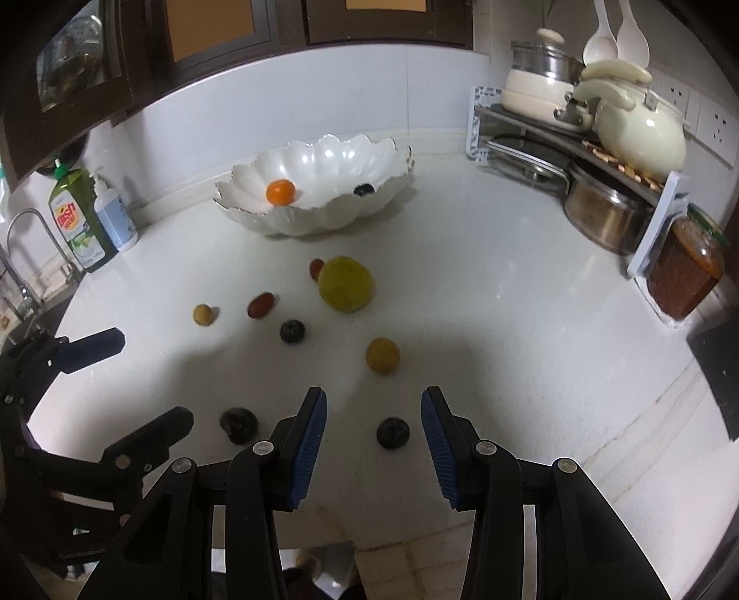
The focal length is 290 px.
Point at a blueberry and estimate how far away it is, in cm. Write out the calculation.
Pixel: (393, 432)
Edge pixels: (376, 433), (409, 433)
Size in pixels = 409 − 376 = 33 px
Real size ≈ 2.2 cm
Distance = focal length × real size ÷ size in pixels = 290 × 2.2 ÷ 33 = 19.3 cm
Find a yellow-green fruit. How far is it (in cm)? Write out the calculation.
Pixel: (345, 282)
Edge pixels: (321, 269), (369, 301)
Size in pixels = √((369 − 321)² + (301 − 269)²) = 58 px
Real size ≈ 5.0 cm
Distance = focal length × real size ÷ size in pixels = 290 × 5.0 ÷ 58 = 25.0 cm
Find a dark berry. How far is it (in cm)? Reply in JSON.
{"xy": [239, 423], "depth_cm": 17.5}
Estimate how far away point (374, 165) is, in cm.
40.9
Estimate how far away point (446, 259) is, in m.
0.302
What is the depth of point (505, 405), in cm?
19.4
